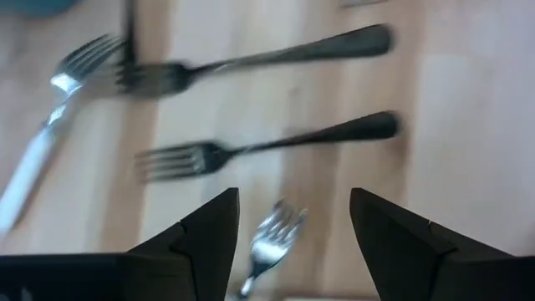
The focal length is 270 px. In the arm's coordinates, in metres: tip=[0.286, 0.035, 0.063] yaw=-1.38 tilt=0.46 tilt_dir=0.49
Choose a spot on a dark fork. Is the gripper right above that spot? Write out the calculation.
Dark fork: at (194, 159)
Where the gripper would land: (301, 191)
Offset right in the picture ~ -0.073 m
Offset up in the picture ~ 0.022 m
Picture right, in the arm's axes = (cos(yaw), sin(yaw)) = (cos(-1.38), sin(-1.38)) = (0.190, -0.982)
Picture up, in the arm's axes = (-sin(yaw), cos(yaw)) = (0.982, 0.190)
Move = offset right * picture right + offset up * picture up = -0.073 * (0.190, -0.982) + 0.022 * (0.982, 0.190) = (0.008, 0.076) m
New position = tip + move = (0.286, 0.035) + (0.008, 0.076) = (0.294, 0.111) m
Length of the move = sqrt(0.008**2 + 0.076**2) = 0.076 m
Lined up (within 0.02 m)? 0.076 >= 0.02, so no
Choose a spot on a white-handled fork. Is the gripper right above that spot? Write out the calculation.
White-handled fork: at (77, 67)
Where the gripper would land: (301, 191)
Offset right in the picture ~ -0.162 m
Offset up in the picture ~ 0.090 m
Picture right, in the arm's axes = (cos(yaw), sin(yaw)) = (cos(-1.38), sin(-1.38)) = (0.190, -0.982)
Picture up, in the arm's axes = (-sin(yaw), cos(yaw)) = (0.982, 0.190)
Move = offset right * picture right + offset up * picture up = -0.162 * (0.190, -0.982) + 0.090 * (0.982, 0.190) = (0.058, 0.176) m
New position = tip + move = (0.286, 0.035) + (0.058, 0.176) = (0.344, 0.211) m
Length of the move = sqrt(0.058**2 + 0.176**2) = 0.185 m
Lined up (within 0.02 m)? 0.185 >= 0.02, so no
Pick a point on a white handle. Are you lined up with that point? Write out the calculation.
White handle: at (19, 188)
Where the gripper would land: (301, 191)
Offset right in the picture ~ -0.209 m
Offset up in the picture ~ 0.002 m
Picture right, in the arm's axes = (cos(yaw), sin(yaw)) = (cos(-1.38), sin(-1.38)) = (0.190, -0.982)
Picture up, in the arm's axes = (-sin(yaw), cos(yaw)) = (0.982, 0.190)
Move = offset right * picture right + offset up * picture up = -0.209 * (0.190, -0.982) + 0.002 * (0.982, 0.190) = (-0.038, 0.206) m
New position = tip + move = (0.286, 0.035) + (-0.038, 0.206) = (0.248, 0.241) m
Length of the move = sqrt((-0.038)**2 + 0.206**2) = 0.209 m
Lined up (within 0.02 m)? 0.209 >= 0.02, so no
